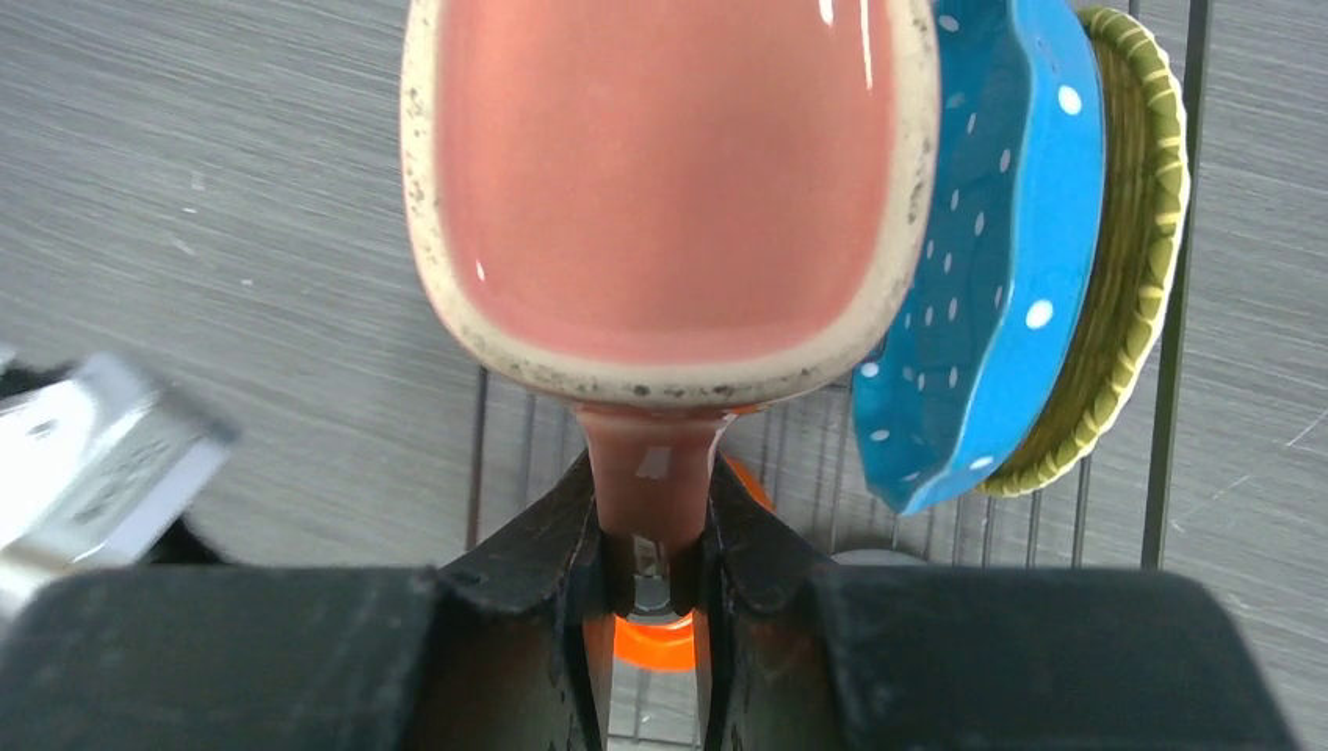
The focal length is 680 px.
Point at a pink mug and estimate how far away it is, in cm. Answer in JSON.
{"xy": [666, 172], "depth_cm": 7.9}
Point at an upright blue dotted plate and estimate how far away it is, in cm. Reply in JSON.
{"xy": [979, 266], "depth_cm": 18.1}
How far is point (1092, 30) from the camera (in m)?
0.20
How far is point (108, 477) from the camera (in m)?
0.14
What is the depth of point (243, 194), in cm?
39.0
